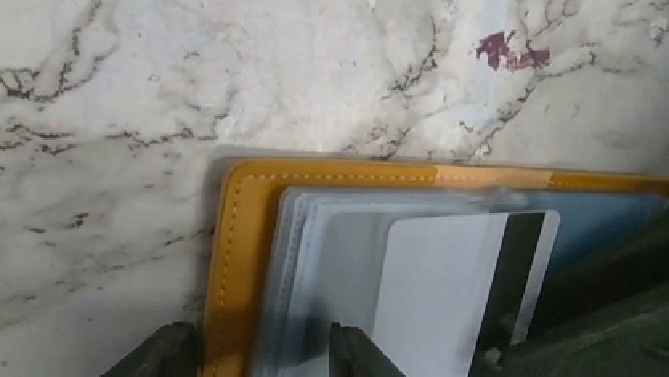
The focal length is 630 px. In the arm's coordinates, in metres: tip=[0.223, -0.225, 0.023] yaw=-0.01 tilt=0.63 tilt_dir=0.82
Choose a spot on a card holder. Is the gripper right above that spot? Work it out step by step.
Card holder: at (308, 350)
Spot straight below the gripper: (257, 336)
Error right in the image ≈ 0.013 m
Error up in the image ≈ -0.007 m
Image right, in the arm's axes = (cos(yaw), sin(yaw)) = (cos(-0.01), sin(-0.01)) = (1.000, -0.010)
Image up, in the arm's axes = (-sin(yaw), cos(yaw)) = (0.010, 1.000)
Move = error right × image right + error up × image up = 0.013 × (1.000, -0.010) + (-0.007) × (0.010, 1.000) = (0.013, -0.007) m
Goal = tip + move = (0.223, -0.225) + (0.013, -0.007) = (0.236, -0.232) m
Length of the move = √(0.013² + (-0.007)²) = 0.015 m
Lined up (within 0.02 m)? 0.015 < 0.02, so yes
